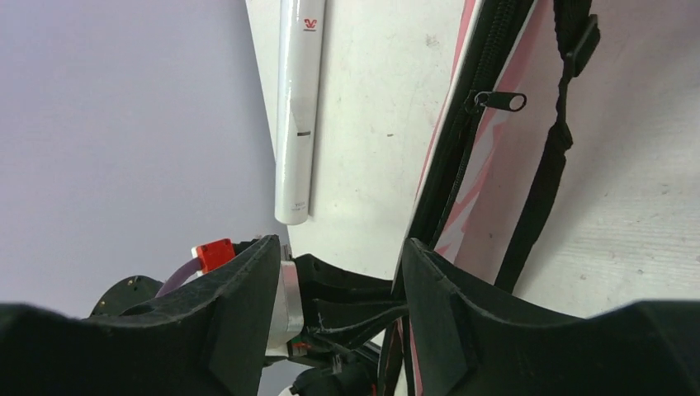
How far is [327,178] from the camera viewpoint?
63.9cm

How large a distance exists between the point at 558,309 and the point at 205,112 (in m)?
0.699

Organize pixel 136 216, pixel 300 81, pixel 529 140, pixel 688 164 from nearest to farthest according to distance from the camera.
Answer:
pixel 688 164, pixel 529 140, pixel 300 81, pixel 136 216

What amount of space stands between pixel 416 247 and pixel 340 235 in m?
0.520

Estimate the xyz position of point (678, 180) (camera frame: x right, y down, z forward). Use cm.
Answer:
(23.2, -1.2, 24.8)

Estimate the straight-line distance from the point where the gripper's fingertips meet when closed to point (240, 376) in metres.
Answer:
0.069

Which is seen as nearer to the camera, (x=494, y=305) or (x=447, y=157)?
(x=494, y=305)

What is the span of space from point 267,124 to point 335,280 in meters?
0.619

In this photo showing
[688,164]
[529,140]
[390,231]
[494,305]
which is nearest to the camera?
[494,305]

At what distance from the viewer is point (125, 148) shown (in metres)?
0.671

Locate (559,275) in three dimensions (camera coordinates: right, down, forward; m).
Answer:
(0.197, 0.072, 0.331)

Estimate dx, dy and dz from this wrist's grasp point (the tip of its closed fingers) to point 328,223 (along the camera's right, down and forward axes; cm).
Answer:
(-3.2, 3.0, 51.6)

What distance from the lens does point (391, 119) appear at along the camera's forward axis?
47.6 centimetres

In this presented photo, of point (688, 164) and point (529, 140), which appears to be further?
point (529, 140)

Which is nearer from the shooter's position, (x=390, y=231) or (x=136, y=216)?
(x=390, y=231)

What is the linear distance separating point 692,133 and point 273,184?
0.728 meters

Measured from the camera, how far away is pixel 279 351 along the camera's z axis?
243 millimetres

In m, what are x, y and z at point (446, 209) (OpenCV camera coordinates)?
(0.050, 0.006, 0.180)

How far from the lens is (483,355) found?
0.205ft

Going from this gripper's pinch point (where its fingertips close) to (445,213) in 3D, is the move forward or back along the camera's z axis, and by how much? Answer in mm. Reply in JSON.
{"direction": "forward", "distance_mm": 32}

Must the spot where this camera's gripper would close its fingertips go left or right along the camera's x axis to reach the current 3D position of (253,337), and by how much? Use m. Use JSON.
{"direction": "left", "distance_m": 0.024}

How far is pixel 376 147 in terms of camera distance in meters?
0.513

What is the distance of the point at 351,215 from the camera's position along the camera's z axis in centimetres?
59.8

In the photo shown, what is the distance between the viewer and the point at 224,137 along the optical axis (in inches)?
30.29

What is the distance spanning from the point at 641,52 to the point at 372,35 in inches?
11.97

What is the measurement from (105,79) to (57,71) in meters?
0.068

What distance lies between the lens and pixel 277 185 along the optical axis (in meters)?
0.663
